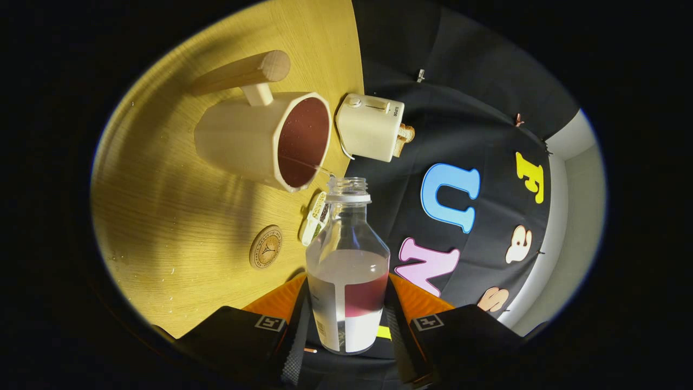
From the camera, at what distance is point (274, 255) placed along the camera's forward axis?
292mm

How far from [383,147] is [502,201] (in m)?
0.77

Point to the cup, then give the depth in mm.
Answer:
(260, 141), 72 mm

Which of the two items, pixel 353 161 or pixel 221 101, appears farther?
pixel 353 161

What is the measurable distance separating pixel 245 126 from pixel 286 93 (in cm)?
3.4

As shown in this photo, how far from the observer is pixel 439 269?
0.67 meters

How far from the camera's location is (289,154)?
13.5cm

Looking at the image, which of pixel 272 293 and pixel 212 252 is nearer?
pixel 272 293

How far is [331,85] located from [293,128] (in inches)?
11.91

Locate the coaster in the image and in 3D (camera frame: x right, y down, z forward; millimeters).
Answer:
(265,247), at (-141, 86, 260)

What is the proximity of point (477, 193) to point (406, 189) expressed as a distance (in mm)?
374

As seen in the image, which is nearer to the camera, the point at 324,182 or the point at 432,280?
the point at 324,182

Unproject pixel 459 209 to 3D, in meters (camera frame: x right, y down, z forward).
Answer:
(0.492, 0.039, 0.700)

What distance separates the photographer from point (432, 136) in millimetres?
762

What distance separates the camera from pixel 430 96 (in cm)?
78.9

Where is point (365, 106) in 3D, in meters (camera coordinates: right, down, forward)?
(0.036, -0.262, 0.370)

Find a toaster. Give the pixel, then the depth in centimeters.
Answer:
(371, 127), 38.3 centimeters

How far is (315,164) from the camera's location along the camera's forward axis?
138 mm

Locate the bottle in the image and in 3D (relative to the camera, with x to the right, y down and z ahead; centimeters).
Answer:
(346, 265), at (-0.2, 4.3, 9.9)

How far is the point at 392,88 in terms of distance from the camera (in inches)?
31.95

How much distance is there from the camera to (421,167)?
2.434 ft

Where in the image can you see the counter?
(162, 216)
